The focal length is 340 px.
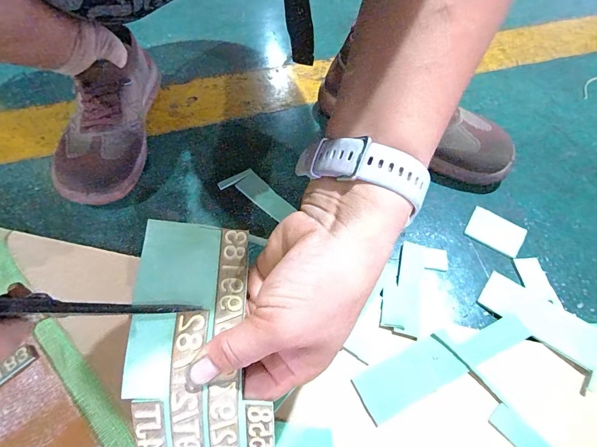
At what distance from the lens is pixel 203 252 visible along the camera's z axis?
19.4 cm

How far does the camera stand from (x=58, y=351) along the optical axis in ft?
0.926

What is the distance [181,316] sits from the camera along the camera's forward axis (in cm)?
17.7

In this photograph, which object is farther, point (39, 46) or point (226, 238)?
point (39, 46)

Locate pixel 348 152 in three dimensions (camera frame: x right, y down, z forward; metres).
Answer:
(0.025, -0.036, 0.169)

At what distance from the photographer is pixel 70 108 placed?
0.476 m

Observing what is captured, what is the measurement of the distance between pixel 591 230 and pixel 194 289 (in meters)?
0.416

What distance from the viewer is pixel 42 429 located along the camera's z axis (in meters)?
0.251

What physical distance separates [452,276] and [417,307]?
0.200 ft

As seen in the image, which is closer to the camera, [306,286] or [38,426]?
[306,286]

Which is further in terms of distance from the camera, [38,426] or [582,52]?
[582,52]

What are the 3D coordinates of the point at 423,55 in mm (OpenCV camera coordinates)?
(62, -83, 167)

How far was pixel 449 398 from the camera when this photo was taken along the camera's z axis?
0.876ft

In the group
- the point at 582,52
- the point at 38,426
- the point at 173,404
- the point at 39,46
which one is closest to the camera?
the point at 173,404

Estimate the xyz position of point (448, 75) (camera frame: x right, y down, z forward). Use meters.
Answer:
(0.076, -0.075, 0.170)

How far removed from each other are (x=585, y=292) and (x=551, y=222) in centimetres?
8.1

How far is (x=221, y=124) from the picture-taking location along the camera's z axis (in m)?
0.470

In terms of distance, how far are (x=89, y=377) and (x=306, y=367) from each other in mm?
209

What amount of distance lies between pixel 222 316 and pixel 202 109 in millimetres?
383

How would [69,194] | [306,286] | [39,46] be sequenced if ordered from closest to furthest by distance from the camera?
[306,286] < [39,46] < [69,194]

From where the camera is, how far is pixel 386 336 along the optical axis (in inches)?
11.41

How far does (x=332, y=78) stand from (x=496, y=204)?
24.9cm

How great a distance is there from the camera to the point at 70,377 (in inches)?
10.69
